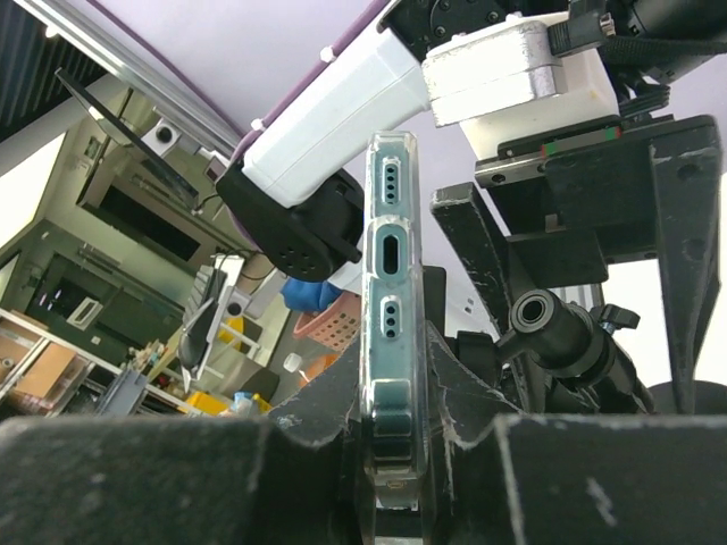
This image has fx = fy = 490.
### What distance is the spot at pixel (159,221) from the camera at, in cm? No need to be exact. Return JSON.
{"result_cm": 497}

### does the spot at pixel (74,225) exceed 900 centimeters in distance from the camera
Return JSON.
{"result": false}

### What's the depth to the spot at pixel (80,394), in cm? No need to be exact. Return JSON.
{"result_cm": 356}

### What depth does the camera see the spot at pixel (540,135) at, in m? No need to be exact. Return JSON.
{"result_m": 0.20}

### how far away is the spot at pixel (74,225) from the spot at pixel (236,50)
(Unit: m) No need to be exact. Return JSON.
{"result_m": 4.73}

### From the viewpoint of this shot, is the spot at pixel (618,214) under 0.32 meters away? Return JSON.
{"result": true}

